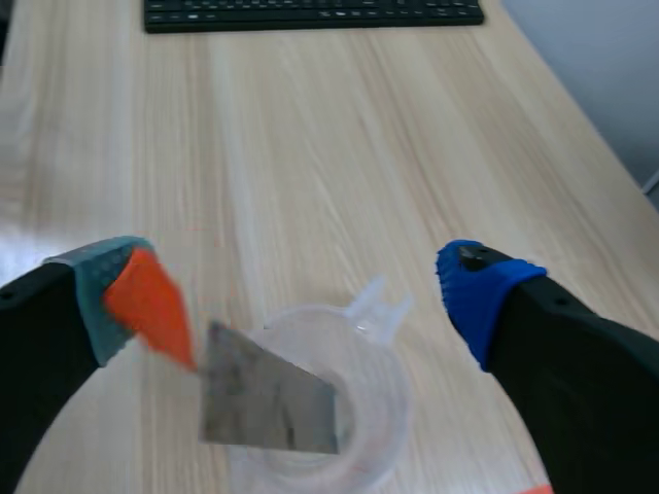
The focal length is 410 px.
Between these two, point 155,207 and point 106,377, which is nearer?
point 106,377

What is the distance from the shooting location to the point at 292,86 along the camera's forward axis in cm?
42.5

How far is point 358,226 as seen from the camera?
1.135 ft

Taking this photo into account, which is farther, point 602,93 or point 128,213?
point 602,93

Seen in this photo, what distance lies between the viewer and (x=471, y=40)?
49.7cm

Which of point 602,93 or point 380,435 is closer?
point 380,435

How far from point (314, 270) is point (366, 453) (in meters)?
0.136

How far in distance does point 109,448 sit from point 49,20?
1.499 feet

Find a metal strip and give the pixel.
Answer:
[271, 399]

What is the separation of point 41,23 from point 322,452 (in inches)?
20.53

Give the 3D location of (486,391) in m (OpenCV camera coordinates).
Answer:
(0.108, 0.105, 0.287)

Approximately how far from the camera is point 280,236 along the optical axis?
1.097 feet

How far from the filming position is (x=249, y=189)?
1.162 feet

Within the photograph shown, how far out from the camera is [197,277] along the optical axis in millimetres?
309

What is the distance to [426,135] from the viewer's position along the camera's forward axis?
1.339 ft

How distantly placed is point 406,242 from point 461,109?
18.5 cm

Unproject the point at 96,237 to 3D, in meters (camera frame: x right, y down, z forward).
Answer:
(-0.190, -0.006, 0.317)

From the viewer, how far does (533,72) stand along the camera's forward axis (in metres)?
0.477
